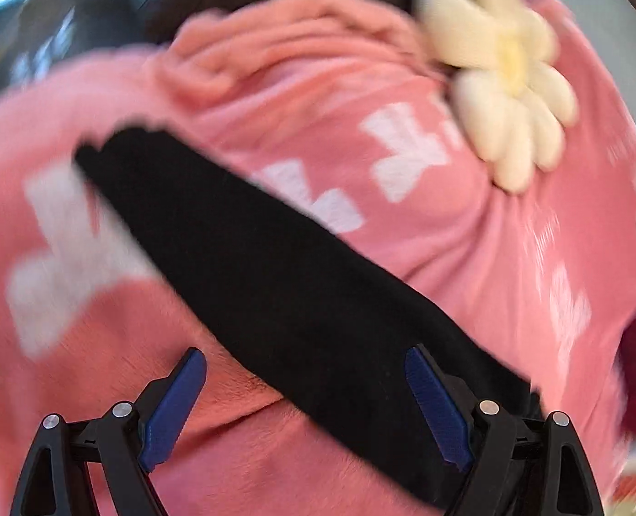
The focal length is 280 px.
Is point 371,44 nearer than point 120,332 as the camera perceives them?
No

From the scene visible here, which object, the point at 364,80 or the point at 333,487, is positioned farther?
the point at 364,80

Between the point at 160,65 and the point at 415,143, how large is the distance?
281mm

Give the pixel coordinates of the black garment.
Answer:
(286, 283)

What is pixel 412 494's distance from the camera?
0.404ft

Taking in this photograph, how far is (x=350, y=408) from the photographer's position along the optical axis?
0.441 ft

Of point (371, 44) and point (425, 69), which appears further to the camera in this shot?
point (425, 69)

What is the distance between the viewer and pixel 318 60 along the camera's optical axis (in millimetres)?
235

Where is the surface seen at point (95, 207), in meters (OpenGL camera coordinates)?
(-0.103, 0.026, -0.100)

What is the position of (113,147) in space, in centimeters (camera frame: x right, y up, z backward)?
(-11.3, 6.5, -11.9)

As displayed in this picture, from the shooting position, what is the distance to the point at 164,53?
21.1 cm

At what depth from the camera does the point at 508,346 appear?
0.770ft

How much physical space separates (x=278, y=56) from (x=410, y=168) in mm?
174

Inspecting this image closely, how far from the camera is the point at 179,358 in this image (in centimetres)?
10.7

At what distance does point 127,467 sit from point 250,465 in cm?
8.6

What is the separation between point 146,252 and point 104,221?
0.088 feet

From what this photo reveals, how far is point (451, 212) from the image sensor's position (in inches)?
10.85

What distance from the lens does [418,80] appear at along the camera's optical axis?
30.0cm
